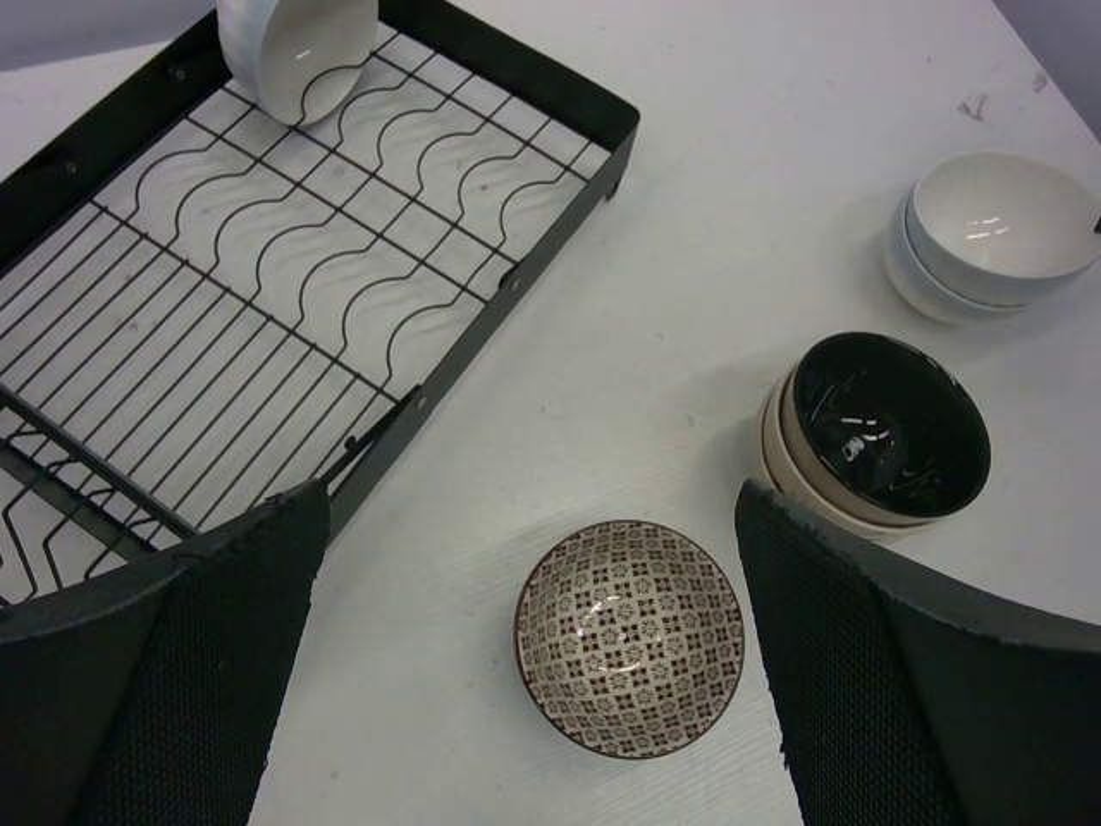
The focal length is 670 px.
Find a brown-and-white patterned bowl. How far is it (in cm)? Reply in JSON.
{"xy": [628, 628], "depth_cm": 38.4}
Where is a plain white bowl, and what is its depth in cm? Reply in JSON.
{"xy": [907, 274], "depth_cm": 46.5}
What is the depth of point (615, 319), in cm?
48.2
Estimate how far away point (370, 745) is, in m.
0.38
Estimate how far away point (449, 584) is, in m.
0.41
